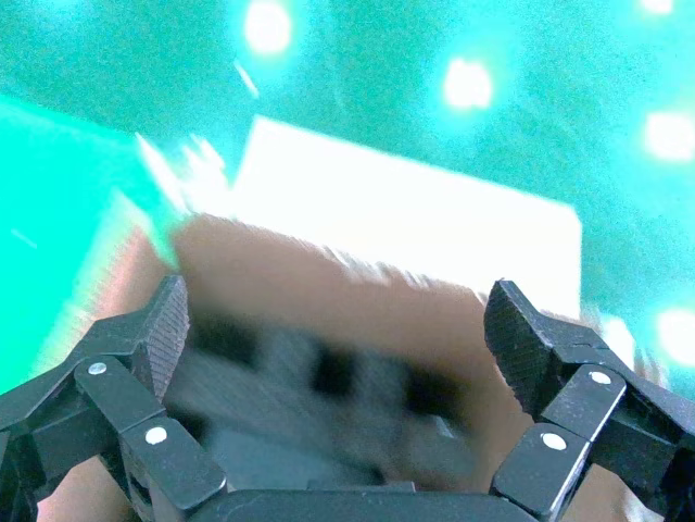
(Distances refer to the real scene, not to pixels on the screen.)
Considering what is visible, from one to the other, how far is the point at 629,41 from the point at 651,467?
0.662 m

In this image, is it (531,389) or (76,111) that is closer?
(531,389)

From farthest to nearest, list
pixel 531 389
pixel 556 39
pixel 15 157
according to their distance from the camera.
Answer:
pixel 556 39 > pixel 15 157 > pixel 531 389

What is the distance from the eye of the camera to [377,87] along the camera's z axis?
528 mm

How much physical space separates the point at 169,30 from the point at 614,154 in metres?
0.514

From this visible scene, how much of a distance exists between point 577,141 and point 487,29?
0.169m

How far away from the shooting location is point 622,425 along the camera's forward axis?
9.8 centimetres

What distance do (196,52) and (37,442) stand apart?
0.500 m

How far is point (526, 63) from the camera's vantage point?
0.573m

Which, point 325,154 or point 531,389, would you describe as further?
point 325,154

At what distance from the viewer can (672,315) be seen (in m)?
0.517

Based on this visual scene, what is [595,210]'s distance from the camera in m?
0.536

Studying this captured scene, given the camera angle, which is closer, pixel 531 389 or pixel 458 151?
pixel 531 389

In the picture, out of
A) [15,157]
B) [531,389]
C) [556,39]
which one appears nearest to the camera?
[531,389]

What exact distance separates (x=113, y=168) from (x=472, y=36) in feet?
1.412

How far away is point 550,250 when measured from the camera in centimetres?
51.1

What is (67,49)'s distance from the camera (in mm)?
474

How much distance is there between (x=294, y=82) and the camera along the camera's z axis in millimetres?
511

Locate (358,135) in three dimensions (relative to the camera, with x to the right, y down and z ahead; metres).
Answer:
(0.011, -0.133, 0.507)

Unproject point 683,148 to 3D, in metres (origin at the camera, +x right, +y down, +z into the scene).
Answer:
(0.388, -0.131, 0.580)

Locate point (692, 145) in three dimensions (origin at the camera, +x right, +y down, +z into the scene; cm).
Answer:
(40.0, -13.5, 58.3)

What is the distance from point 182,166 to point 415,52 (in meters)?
0.294

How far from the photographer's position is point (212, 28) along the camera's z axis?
510mm
